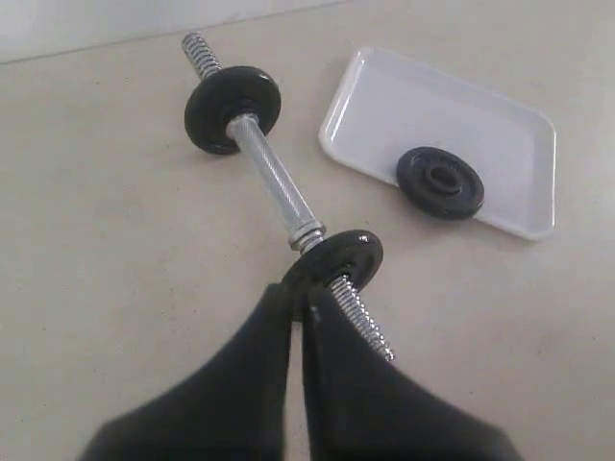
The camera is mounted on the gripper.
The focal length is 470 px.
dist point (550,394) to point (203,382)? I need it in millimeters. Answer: It's about 404 mm.
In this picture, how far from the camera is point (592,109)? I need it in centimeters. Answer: I'd say 60.5 cm.
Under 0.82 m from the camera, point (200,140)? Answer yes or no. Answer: yes
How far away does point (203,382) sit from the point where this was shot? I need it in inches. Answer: About 3.0 in from the camera.
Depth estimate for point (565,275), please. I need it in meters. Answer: Roughly 0.460 m from the viewpoint.
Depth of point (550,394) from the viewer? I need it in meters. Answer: 0.393 m or so.
